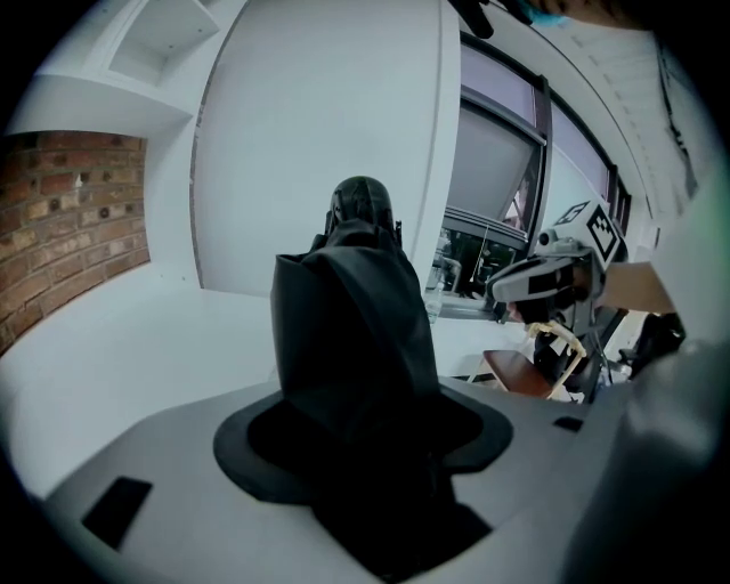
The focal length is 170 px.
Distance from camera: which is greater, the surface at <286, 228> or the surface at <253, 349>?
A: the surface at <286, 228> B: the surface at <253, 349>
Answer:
A
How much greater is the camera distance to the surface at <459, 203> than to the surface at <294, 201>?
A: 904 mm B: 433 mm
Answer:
B
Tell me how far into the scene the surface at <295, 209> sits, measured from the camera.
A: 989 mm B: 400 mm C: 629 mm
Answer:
C
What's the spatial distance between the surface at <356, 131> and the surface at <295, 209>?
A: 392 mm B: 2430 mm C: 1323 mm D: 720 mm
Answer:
A
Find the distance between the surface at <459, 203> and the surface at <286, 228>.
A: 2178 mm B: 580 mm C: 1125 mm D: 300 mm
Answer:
C
